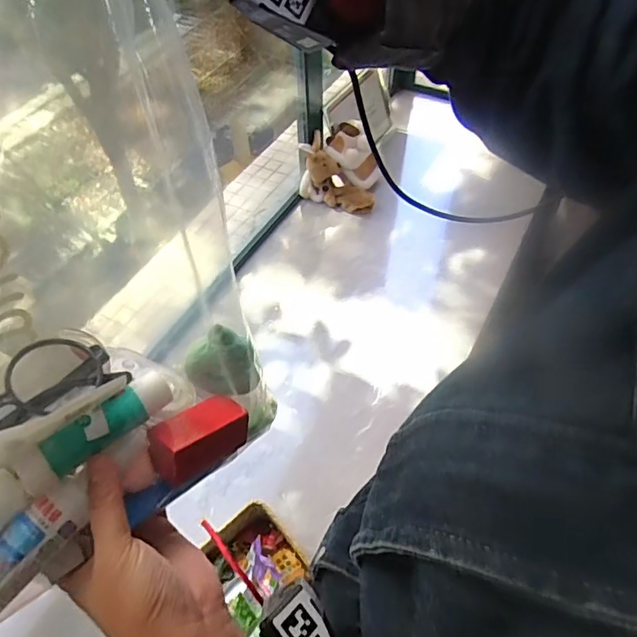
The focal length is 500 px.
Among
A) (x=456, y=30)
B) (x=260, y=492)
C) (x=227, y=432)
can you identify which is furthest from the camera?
(x=260, y=492)

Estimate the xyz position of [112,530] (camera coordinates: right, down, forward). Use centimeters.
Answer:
(-10.9, 11.2, 26.9)

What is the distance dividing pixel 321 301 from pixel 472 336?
370 millimetres

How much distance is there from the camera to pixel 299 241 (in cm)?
137.6

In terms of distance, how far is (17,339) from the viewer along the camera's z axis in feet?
1.006

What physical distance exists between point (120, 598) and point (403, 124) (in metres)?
1.661

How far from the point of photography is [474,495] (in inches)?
7.16

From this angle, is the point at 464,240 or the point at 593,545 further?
the point at 464,240

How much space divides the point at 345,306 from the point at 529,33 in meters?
0.979

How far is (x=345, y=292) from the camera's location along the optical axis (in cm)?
129.3

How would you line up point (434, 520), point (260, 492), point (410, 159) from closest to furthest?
point (434, 520) < point (260, 492) < point (410, 159)

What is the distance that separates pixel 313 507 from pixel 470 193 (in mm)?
979

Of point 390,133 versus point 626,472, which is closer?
point 626,472

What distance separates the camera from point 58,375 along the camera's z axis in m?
0.299

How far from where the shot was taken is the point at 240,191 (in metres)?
1.553

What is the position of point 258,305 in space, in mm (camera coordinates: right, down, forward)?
(-149, -34, 1239)

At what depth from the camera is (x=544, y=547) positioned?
166 millimetres

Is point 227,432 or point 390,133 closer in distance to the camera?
point 227,432

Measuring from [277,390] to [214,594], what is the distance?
0.830 meters

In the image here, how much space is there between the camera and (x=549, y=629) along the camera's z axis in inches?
6.36

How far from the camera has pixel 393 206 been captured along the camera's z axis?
1.392m

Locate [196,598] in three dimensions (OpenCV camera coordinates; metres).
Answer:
(-0.066, 0.150, 0.277)

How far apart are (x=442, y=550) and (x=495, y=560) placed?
0.056 ft
